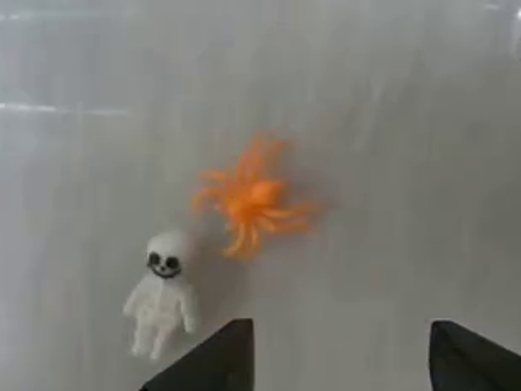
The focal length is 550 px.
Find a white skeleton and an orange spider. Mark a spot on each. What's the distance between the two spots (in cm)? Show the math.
White skeleton: pixel (159, 305), depth ≈ 15.4 cm
Orange spider: pixel (242, 192), depth ≈ 14.1 cm
Offset across the image ≈ 3.9 cm
Depth offset = 15.4 − 14.1 = 1.3 cm
Total distance = √(offset across the image² + depth offset²) = √(3.9² + 1.3²) = 4.1 cm
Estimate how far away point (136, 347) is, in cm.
15.8
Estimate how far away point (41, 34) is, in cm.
14.4
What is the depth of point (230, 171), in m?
0.141
